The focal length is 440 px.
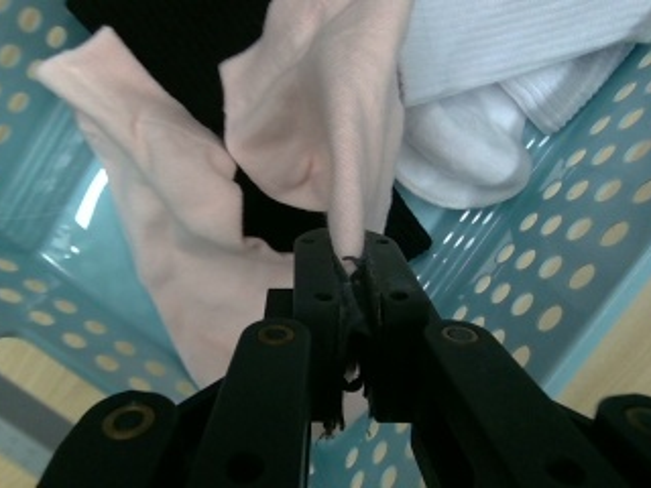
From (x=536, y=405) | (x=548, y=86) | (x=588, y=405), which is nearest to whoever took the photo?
(x=536, y=405)

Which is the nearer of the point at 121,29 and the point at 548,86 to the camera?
the point at 121,29

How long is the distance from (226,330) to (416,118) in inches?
4.72

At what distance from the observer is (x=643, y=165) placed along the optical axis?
0.14 m

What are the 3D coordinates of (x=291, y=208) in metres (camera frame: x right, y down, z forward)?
(-0.014, -0.014, 0.175)

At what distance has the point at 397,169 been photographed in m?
0.19

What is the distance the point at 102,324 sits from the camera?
184 millimetres

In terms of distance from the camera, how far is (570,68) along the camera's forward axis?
0.588 ft

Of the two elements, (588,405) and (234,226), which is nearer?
(234,226)

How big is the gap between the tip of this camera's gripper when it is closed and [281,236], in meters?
0.07

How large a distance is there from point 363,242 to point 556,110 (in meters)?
0.12

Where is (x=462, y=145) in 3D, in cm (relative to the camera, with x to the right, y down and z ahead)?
(5.3, -3.8, 17.3)

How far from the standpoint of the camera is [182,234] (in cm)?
17.7

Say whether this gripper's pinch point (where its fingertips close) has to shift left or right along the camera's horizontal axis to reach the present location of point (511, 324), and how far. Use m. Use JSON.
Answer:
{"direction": "right", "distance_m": 0.057}

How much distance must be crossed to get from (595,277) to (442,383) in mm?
86

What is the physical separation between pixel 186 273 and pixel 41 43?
105mm

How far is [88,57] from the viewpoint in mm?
149

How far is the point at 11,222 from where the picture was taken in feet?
0.63

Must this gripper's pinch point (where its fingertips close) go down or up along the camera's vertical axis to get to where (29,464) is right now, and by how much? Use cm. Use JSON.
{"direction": "down", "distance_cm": 5.6}

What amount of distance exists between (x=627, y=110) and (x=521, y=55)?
0.04 meters

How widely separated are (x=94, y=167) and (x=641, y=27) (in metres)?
0.23

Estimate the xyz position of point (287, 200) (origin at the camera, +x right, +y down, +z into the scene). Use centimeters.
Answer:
(-1.4, -1.6, 16.3)

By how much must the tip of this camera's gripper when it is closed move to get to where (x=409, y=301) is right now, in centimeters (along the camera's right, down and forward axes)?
(1.1, 0.3, -3.3)

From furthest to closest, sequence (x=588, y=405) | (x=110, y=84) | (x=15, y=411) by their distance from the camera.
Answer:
1. (x=588, y=405)
2. (x=110, y=84)
3. (x=15, y=411)

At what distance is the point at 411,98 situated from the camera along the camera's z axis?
0.16 meters

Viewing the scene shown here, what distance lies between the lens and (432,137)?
0.17 m
